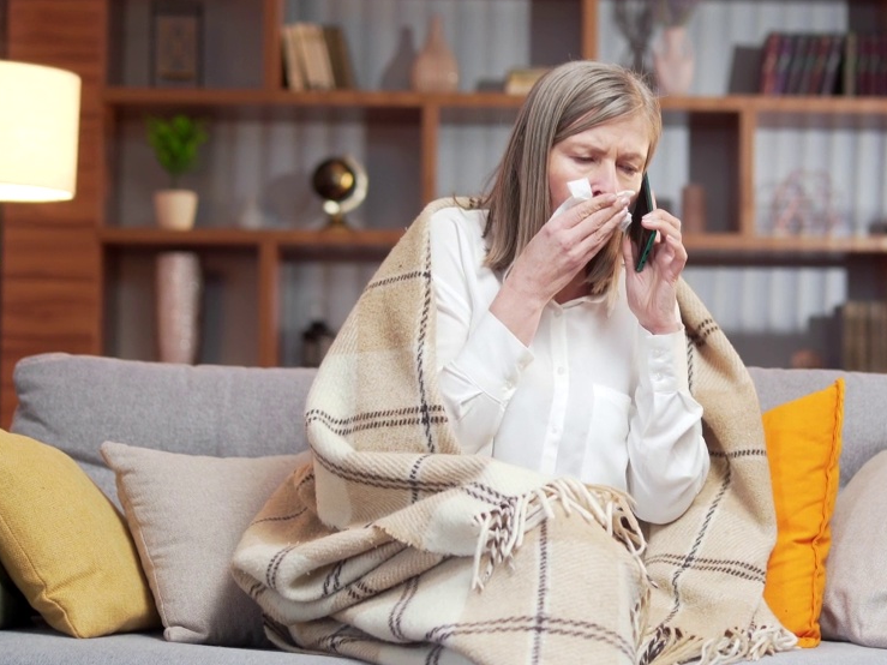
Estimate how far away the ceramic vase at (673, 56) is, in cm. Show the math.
Opposite edges: (671, 26), (676, 95)
Physical size: about 21.0 cm
Size in pixels = sqrt((676 - 671)^2 + (95 - 26)^2) = 69 px
Focal length: about 1390 px
Distance = focal length * physical size / size in pixels = 1390 * 21.0 / 69 = 423.0 cm
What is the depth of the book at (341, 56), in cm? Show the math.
Opposite edges: (332, 24), (346, 89)
Physical size: about 19.9 cm
Size in pixels = sqrt((346 - 332)^2 + (89 - 24)^2) = 66 px
Distance = focal length * physical size / size in pixels = 1390 * 19.9 / 66 = 419.1 cm
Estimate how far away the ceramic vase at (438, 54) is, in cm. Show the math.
Opposite edges: (435, 15), (434, 92)
Physical size: about 23.3 cm
Size in pixels = sqrt((435 - 434)^2 + (92 - 15)^2) = 77 px
Distance = focal length * physical size / size in pixels = 1390 * 23.3 / 77 = 420.6 cm
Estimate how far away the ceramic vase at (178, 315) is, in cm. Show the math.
Opposite edges: (178, 251), (178, 363)
Physical size: about 32.8 cm
Size in pixels = 363 - 251 = 112 px
Distance = focal length * physical size / size in pixels = 1390 * 32.8 / 112 = 407.1 cm
